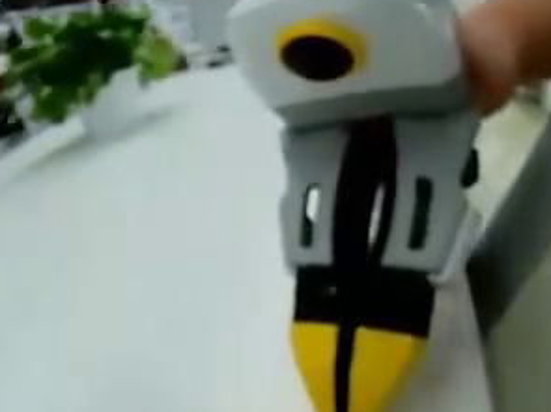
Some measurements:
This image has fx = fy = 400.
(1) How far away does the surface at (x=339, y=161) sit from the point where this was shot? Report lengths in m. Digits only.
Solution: 0.156
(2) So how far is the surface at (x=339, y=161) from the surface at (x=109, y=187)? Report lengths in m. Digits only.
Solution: 0.395
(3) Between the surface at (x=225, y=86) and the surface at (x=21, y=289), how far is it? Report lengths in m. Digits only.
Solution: 0.906
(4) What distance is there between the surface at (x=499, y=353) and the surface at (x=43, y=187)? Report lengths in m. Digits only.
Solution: 0.635
